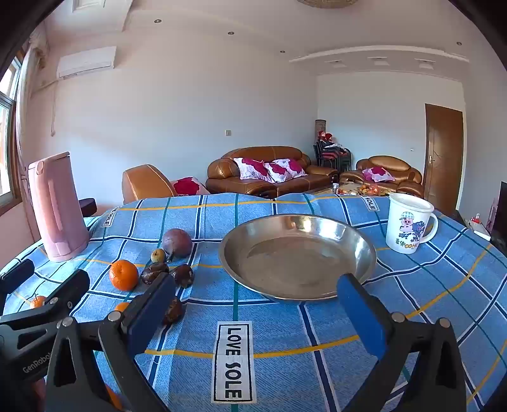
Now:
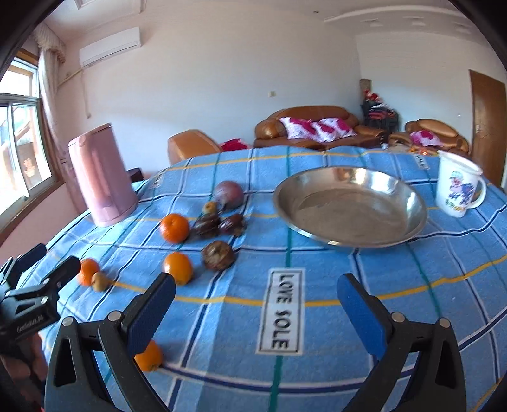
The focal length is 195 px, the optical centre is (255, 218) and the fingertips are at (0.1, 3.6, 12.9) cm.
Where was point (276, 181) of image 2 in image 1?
[224, 230]
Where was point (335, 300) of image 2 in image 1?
[284, 351]
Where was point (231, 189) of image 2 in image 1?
[179, 237]
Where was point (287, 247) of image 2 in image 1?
[234, 299]
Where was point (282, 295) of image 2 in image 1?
[230, 348]
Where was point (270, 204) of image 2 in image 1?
[217, 255]
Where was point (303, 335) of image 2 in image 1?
[255, 385]
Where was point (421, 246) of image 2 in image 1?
[371, 289]
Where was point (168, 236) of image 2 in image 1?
[117, 283]
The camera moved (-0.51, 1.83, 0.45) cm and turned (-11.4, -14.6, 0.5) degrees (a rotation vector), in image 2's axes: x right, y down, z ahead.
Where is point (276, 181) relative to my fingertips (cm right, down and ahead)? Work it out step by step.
Match in image 1: (224, 230)
Lens distortion: small
Corrected for the turn = (224, 230) rotated by (11.4, 14.6, -0.5) degrees = (274, 191)
Shift in y = 191 - 181 = 10 px
Pixels from centre = 191 - 218 = -27 px
Depth = (focal length * move down - pixels from centre * move ahead) / shift = (195 * 1.83 - (-27) * 0.45) / 10 = (356.85 - (-12.15)) / 10 = 369 / 10 = 36.9 cm
Right of the camera = (x - centre x) * depth / focal length = (276 - 255) * 36.9 / 195 = 4.0 cm
Down from the camera = (y - centre y) * depth / focal length = (181 - 218) * 36.9 / 195 = -7.0 cm
From the fingertips = (right, down, depth) - fingertips = (4.0, -7.0, 36.9) - (0.1, 3.6, 12.9) = (3.9, -10.6, 24.0) cm
Between the fingers? no
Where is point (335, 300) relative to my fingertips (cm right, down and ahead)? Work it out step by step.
Match in image 1: (284, 351)
Lens distortion: too large to triangulate
Depth ~ 15.9 cm
Right of the camera ~ 7.4 cm
Down from the camera ~ 7.7 cm
From the fingertips = (right, down, depth) - fingertips = (7.4, 7.7, 15.9) - (0.1, 3.6, 12.9) = (7.3, 4.1, 3.0) cm
Between the fingers? no
